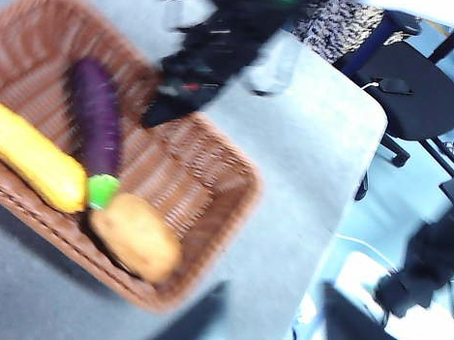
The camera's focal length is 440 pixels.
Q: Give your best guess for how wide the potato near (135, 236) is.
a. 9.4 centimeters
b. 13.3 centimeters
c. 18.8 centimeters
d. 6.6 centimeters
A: d. 6.6 centimeters
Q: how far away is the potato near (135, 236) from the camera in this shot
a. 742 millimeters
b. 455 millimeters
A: b. 455 millimeters
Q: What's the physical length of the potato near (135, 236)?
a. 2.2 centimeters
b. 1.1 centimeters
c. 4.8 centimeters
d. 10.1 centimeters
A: d. 10.1 centimeters
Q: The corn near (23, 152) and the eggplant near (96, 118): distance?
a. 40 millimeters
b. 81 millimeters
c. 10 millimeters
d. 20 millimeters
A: b. 81 millimeters
